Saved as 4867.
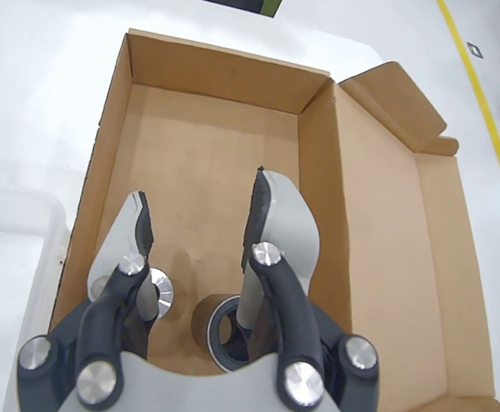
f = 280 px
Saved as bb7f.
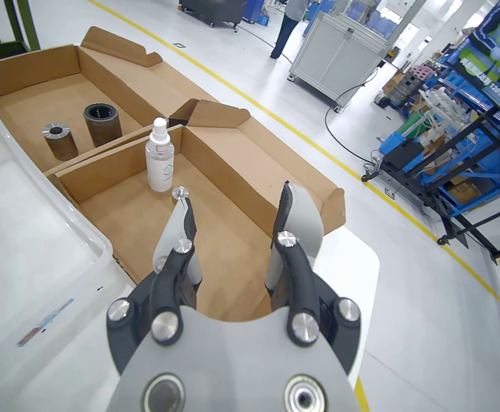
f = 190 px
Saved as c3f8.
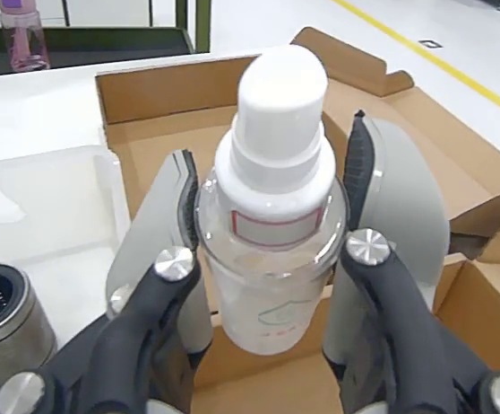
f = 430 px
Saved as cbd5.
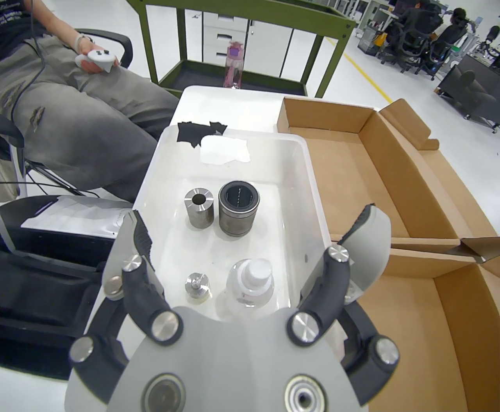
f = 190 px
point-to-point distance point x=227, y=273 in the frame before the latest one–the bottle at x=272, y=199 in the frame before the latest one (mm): 26
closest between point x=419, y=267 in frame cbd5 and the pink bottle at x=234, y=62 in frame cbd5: point x=419, y=267 in frame cbd5
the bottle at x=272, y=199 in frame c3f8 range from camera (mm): 91
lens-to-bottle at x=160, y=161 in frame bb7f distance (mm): 280
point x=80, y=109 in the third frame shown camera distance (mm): 545
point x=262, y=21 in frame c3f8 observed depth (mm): 2499
